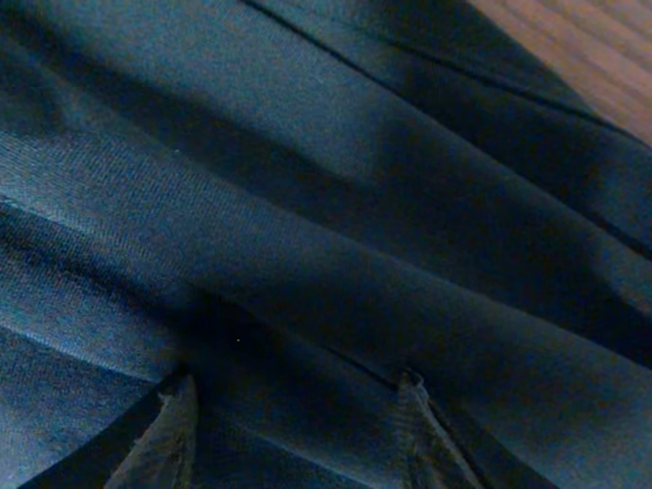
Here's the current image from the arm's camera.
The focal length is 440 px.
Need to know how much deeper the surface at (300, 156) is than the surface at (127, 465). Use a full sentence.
Compared with the surface at (127, 465), the surface at (300, 156) is farther from the lens by 4.3 cm.
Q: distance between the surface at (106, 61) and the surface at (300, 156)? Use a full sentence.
The segment joining the surface at (106, 61) and the surface at (300, 156) has a length of 4.6 cm.
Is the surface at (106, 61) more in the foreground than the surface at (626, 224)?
Yes
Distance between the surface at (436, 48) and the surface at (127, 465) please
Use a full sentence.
A straight line from the surface at (436, 48) to the surface at (127, 465) would be 10.9 cm long.
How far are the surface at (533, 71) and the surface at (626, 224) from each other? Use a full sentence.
The 3D distance between the surface at (533, 71) and the surface at (626, 224) comes to 4.9 cm.
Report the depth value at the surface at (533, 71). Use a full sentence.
The picture puts the surface at (533, 71) at a depth of 11.8 cm.
